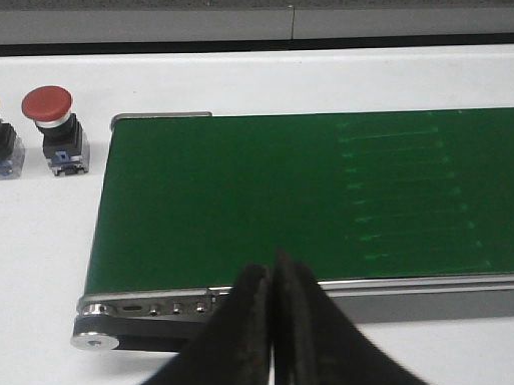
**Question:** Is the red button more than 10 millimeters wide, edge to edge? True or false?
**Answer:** true

